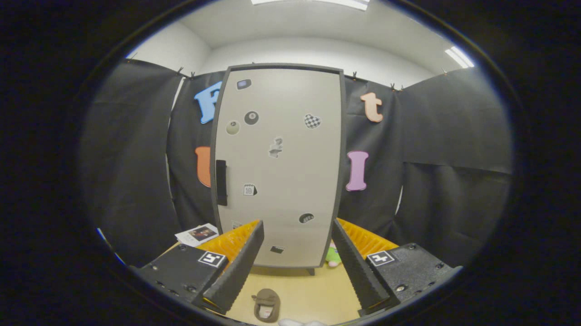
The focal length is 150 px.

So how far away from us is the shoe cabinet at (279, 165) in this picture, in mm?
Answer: about 406mm
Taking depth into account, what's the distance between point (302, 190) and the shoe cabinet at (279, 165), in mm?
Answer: about 103mm
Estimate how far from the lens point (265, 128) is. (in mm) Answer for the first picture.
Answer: about 392mm
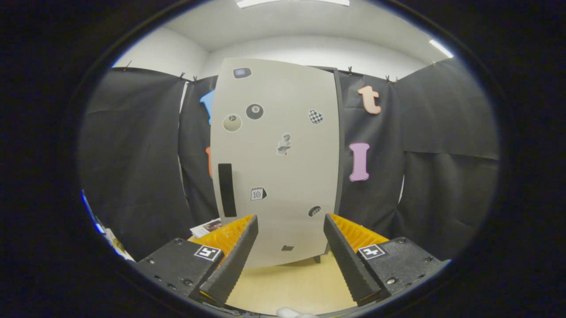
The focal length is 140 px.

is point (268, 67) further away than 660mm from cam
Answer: no
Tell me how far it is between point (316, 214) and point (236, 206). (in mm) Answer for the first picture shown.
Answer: about 245mm
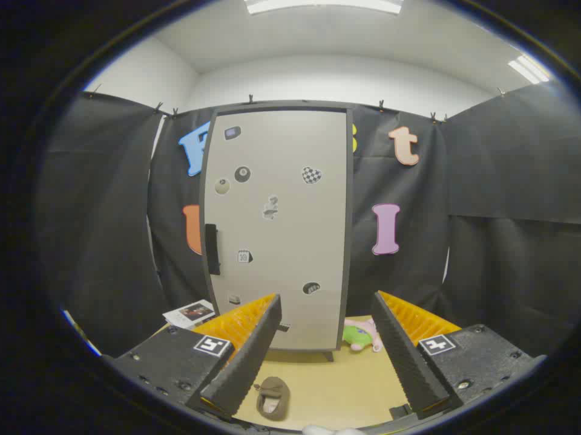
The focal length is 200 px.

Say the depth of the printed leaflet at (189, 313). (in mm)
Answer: about 705mm
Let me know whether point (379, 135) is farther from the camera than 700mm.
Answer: yes
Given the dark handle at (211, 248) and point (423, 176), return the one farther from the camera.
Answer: point (423, 176)
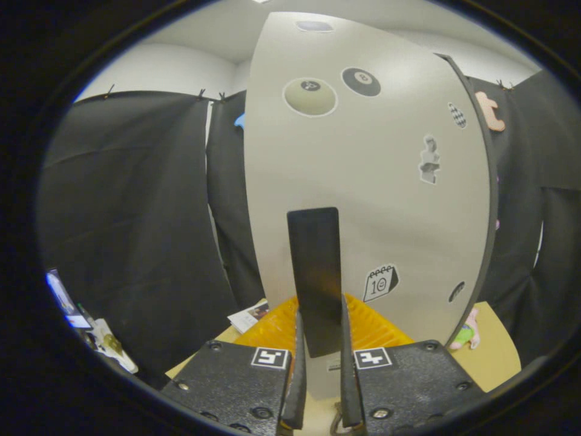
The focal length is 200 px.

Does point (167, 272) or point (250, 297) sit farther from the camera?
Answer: point (250, 297)
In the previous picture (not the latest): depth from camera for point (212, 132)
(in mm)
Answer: about 500mm
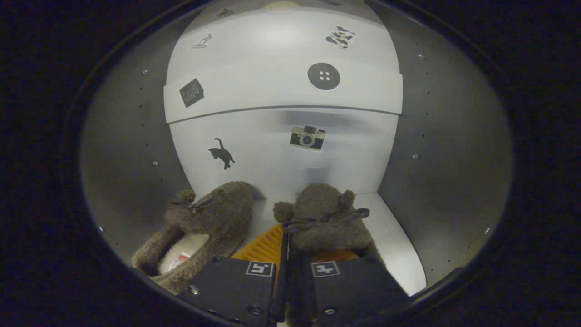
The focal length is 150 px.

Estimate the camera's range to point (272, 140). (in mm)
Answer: about 168mm
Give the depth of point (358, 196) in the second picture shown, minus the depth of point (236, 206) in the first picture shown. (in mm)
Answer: 604mm
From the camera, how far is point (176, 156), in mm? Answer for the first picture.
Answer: about 838mm
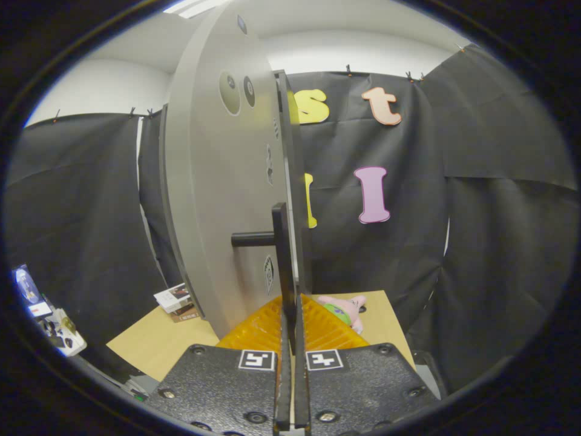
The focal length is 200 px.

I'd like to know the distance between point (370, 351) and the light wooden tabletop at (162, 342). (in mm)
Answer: about 896mm
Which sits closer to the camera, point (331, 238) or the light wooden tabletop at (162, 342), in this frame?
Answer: the light wooden tabletop at (162, 342)
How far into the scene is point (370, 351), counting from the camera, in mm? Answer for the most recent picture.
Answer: about 60mm
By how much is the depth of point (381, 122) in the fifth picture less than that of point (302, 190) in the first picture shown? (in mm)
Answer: 262mm
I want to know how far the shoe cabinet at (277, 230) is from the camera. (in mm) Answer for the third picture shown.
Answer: about 487mm
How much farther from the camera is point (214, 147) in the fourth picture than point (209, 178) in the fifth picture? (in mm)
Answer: 872mm
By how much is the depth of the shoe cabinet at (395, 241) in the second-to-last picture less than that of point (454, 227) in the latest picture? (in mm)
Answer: 671mm
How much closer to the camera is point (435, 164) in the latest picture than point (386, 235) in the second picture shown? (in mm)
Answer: 179mm
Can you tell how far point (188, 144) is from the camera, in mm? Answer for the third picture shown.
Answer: about 1076mm
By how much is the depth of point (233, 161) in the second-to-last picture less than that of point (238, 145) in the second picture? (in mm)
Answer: 136mm
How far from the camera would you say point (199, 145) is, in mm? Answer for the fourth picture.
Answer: about 1009mm
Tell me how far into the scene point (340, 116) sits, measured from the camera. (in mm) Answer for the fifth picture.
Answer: about 154mm
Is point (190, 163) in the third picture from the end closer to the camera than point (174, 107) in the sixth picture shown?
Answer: no
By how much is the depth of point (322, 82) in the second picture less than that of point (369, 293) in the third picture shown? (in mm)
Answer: 645mm
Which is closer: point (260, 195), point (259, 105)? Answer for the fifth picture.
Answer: point (259, 105)
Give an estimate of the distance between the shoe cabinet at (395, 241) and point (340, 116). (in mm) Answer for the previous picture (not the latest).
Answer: about 200mm
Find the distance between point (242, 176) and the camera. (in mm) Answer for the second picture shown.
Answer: about 329mm
